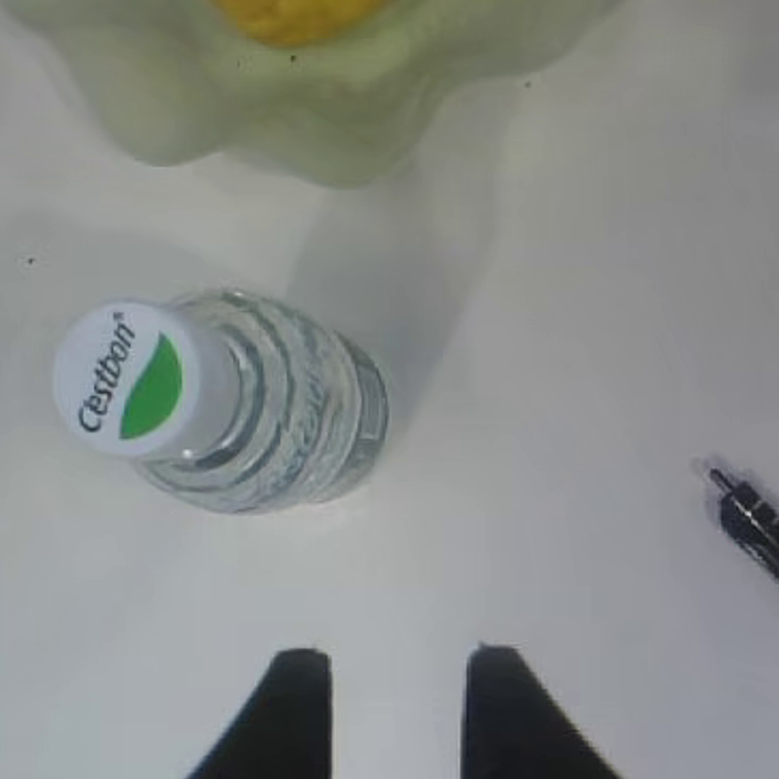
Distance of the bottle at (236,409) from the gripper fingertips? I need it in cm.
I estimate 11.3 cm.

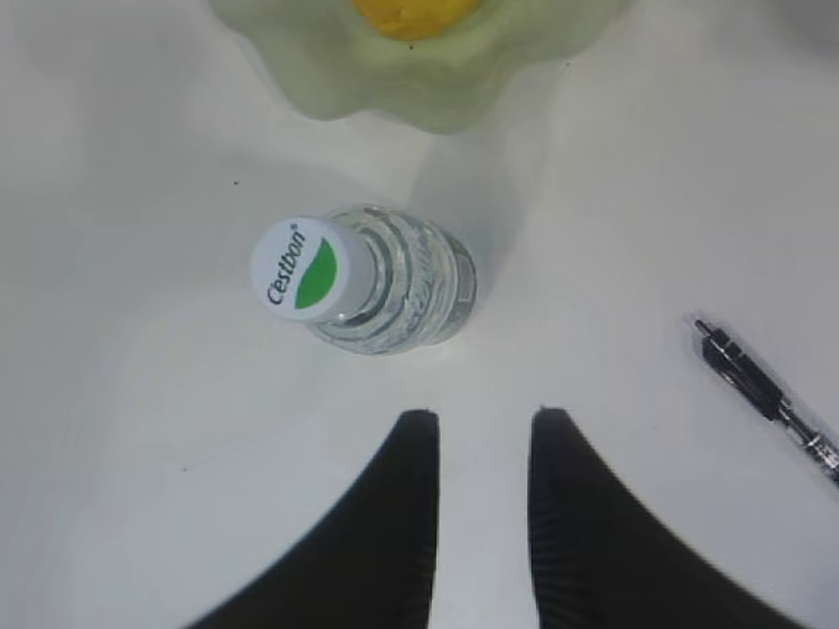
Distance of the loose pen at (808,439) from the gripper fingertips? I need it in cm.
I estimate 27.5 cm.

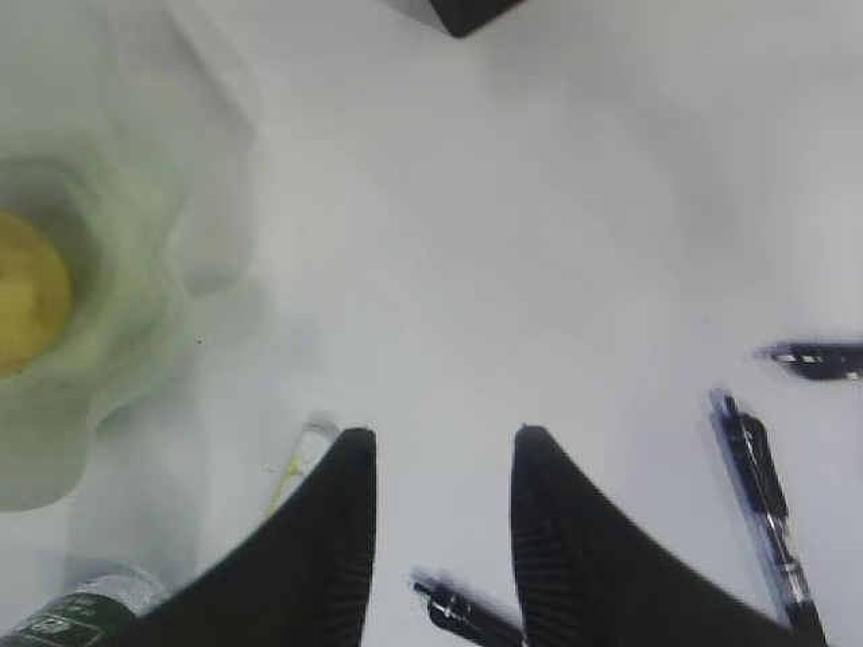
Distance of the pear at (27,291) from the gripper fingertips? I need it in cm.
I estimate 22.3 cm.

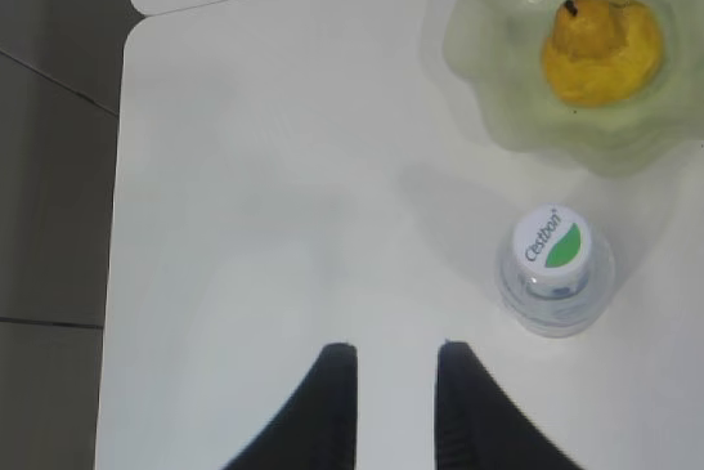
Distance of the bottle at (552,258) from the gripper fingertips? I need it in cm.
I estimate 15.4 cm.

